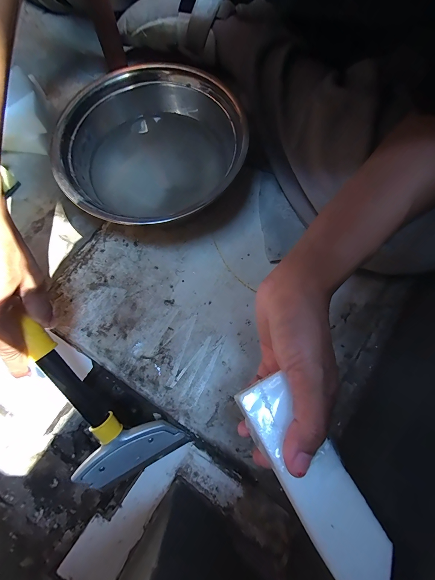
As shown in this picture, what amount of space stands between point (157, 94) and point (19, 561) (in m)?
0.542

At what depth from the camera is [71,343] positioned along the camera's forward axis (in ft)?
1.094

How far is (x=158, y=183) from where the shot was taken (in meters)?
0.377

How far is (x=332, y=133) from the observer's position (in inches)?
11.25

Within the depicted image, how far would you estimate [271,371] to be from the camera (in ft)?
0.760

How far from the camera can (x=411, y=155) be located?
21.3cm

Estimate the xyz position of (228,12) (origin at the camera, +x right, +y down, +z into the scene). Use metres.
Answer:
(0.015, -0.398, 0.393)

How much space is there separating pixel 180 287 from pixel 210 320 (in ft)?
0.190

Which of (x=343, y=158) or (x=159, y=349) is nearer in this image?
(x=343, y=158)

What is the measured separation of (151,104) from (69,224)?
19.8 centimetres

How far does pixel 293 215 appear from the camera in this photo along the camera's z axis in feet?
1.205

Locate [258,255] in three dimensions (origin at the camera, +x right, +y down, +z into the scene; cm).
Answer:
(5.4, -4.6, 35.9)

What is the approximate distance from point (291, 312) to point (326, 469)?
0.095m

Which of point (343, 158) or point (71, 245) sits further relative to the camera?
point (71, 245)

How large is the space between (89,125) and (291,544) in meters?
0.530

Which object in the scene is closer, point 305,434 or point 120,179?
point 305,434

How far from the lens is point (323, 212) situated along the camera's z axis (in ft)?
0.746

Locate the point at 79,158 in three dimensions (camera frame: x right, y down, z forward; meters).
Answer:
(-0.178, -0.171, 0.354)

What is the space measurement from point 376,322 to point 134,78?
44.2cm

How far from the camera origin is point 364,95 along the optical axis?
27.5 cm

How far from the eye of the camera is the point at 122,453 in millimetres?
274

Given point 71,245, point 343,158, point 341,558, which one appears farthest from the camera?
point 71,245

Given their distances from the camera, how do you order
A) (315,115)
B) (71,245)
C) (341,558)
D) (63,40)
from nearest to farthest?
(341,558) < (315,115) < (71,245) < (63,40)
